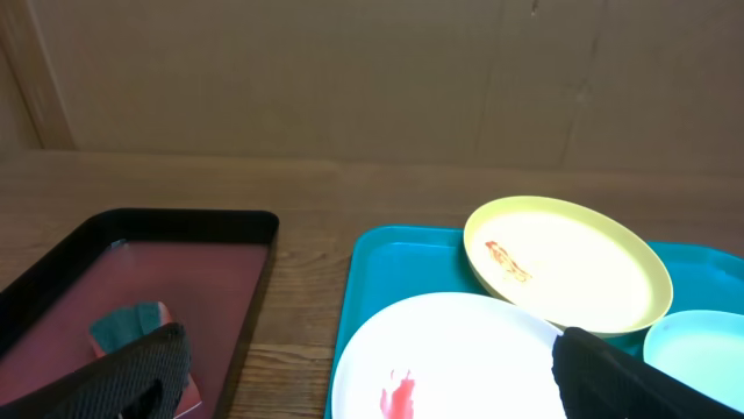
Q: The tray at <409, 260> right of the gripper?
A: yes
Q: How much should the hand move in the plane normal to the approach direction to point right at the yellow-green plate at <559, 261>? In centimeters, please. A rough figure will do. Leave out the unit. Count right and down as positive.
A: (19, 14)
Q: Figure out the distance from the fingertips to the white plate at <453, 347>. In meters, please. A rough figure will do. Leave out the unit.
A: 0.22
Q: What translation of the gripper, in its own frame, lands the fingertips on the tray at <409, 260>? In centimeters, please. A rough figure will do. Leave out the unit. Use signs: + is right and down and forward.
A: (4, 15, 26)
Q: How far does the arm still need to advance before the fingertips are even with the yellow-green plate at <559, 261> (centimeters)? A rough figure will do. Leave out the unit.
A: 25
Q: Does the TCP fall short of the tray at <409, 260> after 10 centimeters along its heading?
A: yes
